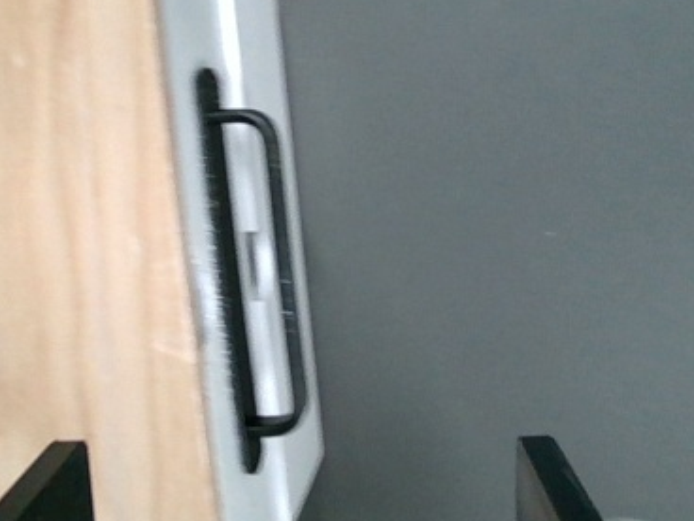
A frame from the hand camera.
- Which is the more distant of the surface at (585, 393) and the handle at pixel (276, 261)?
- The surface at (585, 393)
- Which is the more distant of the surface at (46, 206) and the surface at (436, 261)?
- The surface at (436, 261)
- Which is the more distant of the surface at (634, 187) and the surface at (136, 382)?
- The surface at (634, 187)
- Give the 3D distance separating the surface at (46, 206) and the handle at pixel (276, 261). Use centimetres. No need to be exact. Say it as you would aloud.
- Twelve centimetres
- Could you tell me how far apart the surface at (585, 393) and the surface at (528, 387) really are (centimetres)? No need to be exact. Say it as you would aloud.
- Four centimetres
- please estimate depth for the surface at (528, 387)
Use centimetres. No need to be exact. Say it as you would aloud.
- Fifty-two centimetres
- i need the depth for the surface at (617, 265)
Use centimetres. No need to be exact. Say it as you would aloud.
- Forty-nine centimetres
- How far apart are the surface at (136, 382) and the surface at (634, 187) in real space, point to point (centimetres)? No need to be exact. Say it as you would aloud.
- Thirty-four centimetres
